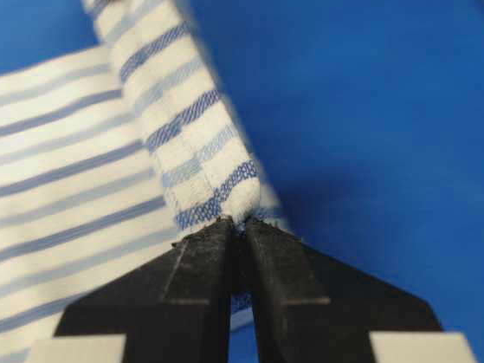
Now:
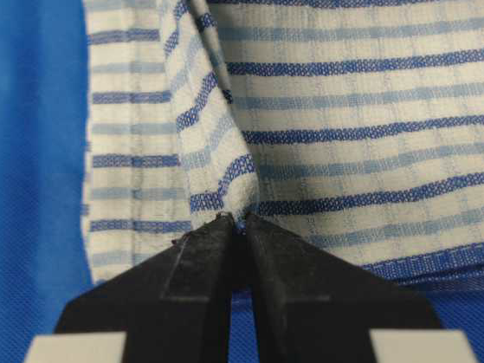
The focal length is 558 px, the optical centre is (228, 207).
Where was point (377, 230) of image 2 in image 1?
out of view
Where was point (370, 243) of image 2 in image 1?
out of view
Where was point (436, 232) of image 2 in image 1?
out of view
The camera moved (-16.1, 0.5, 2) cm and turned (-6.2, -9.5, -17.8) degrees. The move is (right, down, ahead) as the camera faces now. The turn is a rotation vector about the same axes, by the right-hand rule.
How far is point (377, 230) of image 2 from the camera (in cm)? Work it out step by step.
Same point in image 1: out of view, so can't triangulate
Estimated depth ≈ 18.8 cm
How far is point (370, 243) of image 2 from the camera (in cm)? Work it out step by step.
Same point in image 1: out of view, so can't triangulate
Estimated depth ≈ 18.7 cm
